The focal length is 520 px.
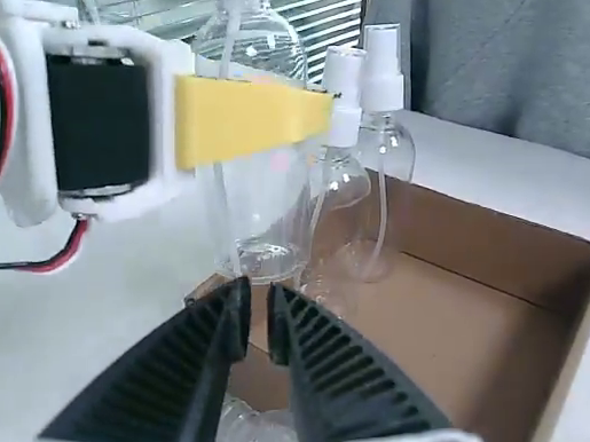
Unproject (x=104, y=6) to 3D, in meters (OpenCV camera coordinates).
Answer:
(-0.297, -0.335, 0.806)

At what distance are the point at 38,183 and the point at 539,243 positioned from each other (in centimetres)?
28.5

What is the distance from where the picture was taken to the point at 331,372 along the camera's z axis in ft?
0.33

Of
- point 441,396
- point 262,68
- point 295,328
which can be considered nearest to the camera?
point 295,328

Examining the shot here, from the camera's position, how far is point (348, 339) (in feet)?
0.36

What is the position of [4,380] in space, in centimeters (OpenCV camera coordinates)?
(-15.8, 8.7, 27.7)

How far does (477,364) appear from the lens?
307 mm

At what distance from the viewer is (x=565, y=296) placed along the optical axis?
32.4cm

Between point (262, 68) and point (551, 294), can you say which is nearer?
point (262, 68)

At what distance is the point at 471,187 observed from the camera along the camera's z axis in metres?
0.47

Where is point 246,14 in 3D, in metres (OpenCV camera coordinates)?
(-0.017, -0.072, 0.180)

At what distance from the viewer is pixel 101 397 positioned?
0.09m

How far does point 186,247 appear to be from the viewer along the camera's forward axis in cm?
38.3

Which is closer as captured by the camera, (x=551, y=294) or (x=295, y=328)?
(x=295, y=328)

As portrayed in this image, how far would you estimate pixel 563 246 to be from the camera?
30.9 cm

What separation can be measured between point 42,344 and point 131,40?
0.752 ft

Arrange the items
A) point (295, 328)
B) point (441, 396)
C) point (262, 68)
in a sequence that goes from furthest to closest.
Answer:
point (441, 396) > point (262, 68) > point (295, 328)

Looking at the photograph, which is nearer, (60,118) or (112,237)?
(60,118)

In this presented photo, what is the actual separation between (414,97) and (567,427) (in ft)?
1.44

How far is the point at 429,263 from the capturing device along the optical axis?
1.210 ft

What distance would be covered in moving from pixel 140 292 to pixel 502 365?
23.0 centimetres

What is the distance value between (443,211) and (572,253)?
0.251 ft

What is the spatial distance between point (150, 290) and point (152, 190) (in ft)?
0.71
